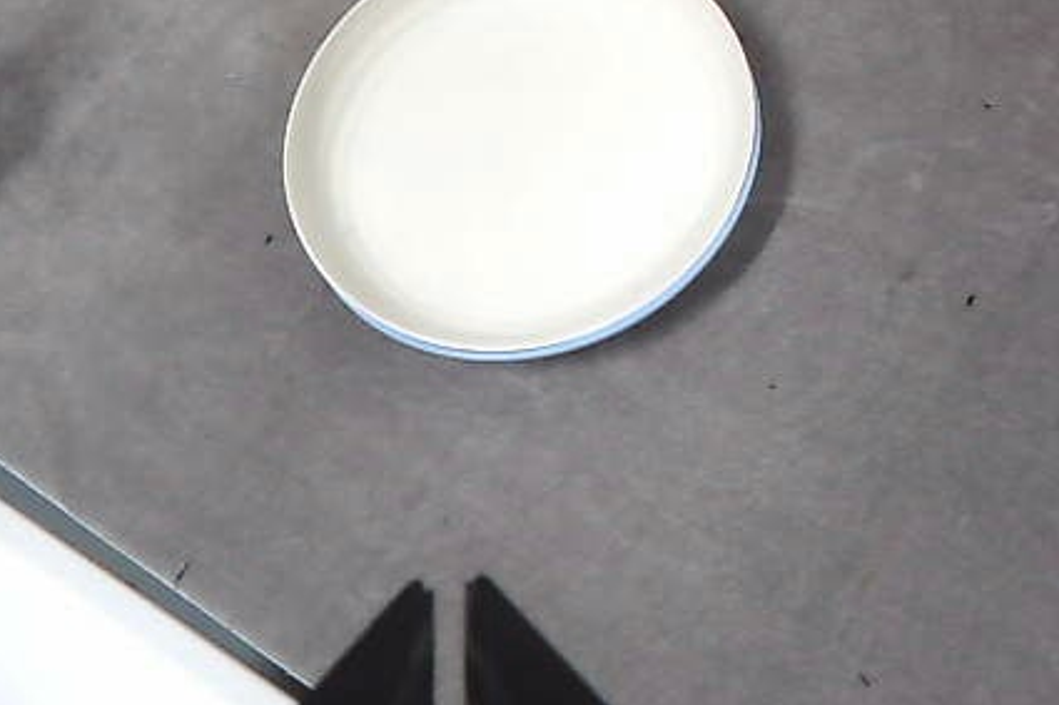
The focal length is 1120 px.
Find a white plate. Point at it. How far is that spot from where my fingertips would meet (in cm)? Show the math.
Where the fingertips would meet: at (452, 617), depth ≈ 12.3 cm
White plate: at (519, 133), depth ≈ 49.9 cm
Ahead = object depth - fingertip depth = 49.9 - 12.3 = 37.6 cm
Right of the fingertips ≈ 3.3 cm
Down from the fingertips ≈ -12.5 cm
Total distance = sqrt(ahead^2 + right^2 + down^2) = sqrt(37.6^2 + 3.3^2 + (-12.5)^2) = 39.8 cm
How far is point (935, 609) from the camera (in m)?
0.384
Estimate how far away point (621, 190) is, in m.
0.472
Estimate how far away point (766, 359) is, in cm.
43.4
